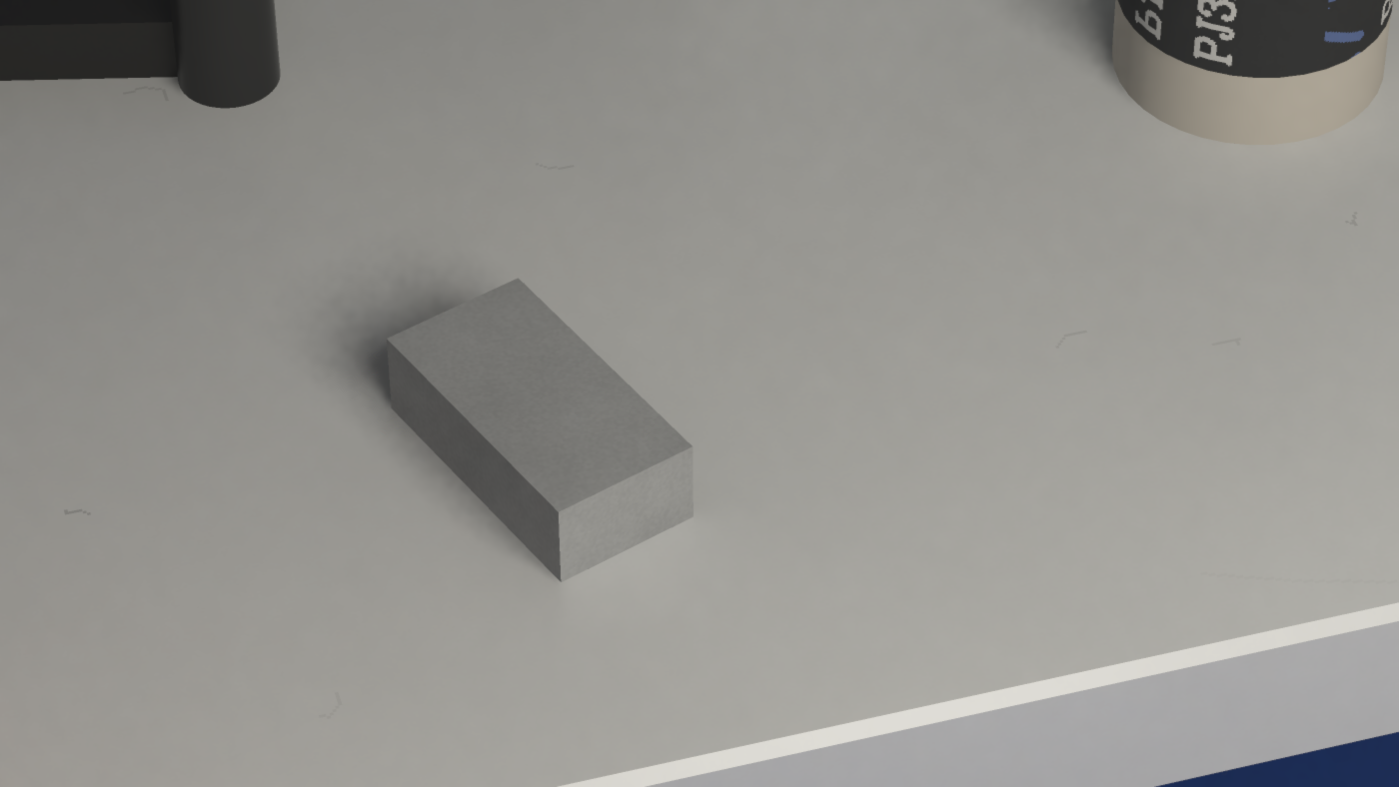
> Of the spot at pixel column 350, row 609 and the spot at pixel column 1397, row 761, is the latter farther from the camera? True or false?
true
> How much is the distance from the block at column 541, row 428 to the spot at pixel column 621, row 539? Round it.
approximately 0.02 metres
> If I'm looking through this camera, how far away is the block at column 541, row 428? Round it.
approximately 0.74 metres
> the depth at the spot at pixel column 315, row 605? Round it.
approximately 0.73 metres
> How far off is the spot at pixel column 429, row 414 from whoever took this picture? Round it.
approximately 0.75 metres
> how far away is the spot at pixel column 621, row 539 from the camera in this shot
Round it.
approximately 0.74 metres
